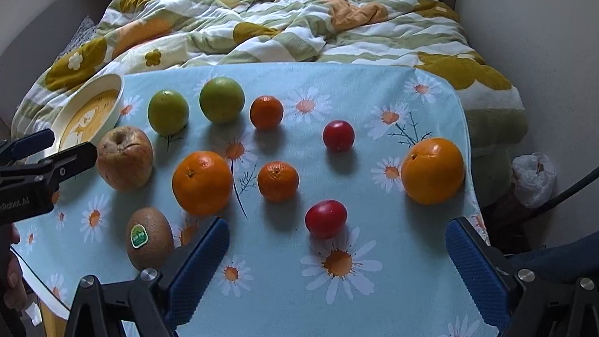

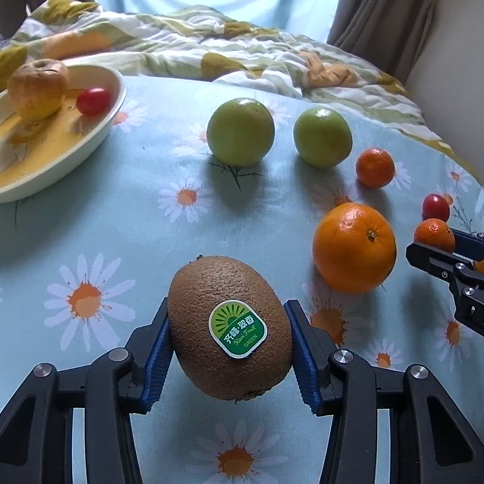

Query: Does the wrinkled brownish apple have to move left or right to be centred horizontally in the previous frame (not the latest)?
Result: right
